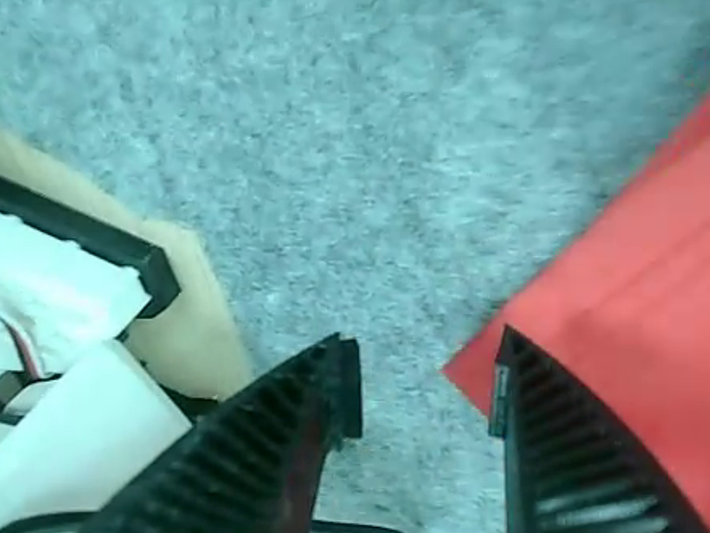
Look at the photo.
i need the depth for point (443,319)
Its depth is about 0.157m.
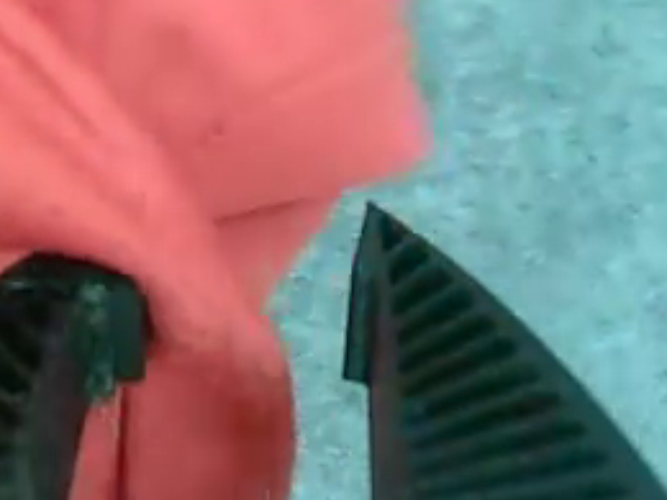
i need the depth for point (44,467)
Its depth is about 0.104m.
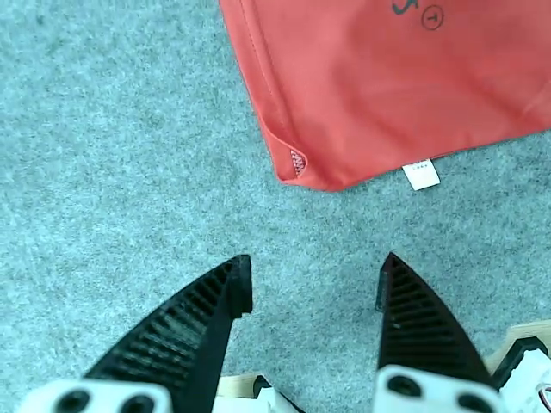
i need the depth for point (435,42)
Its depth is about 0.199m.
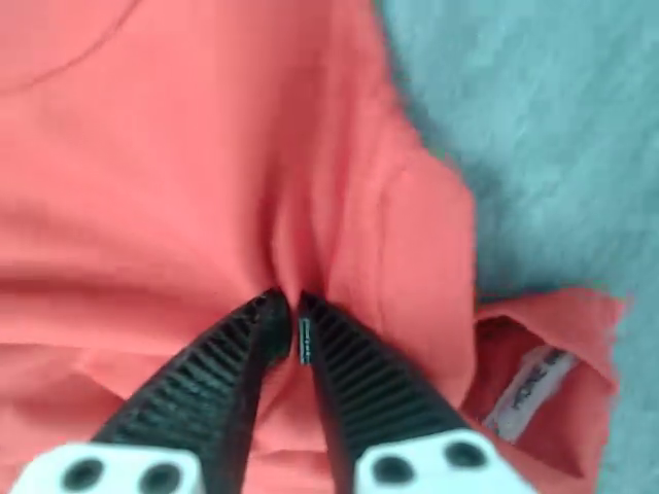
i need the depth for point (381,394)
Its depth is about 0.093m.
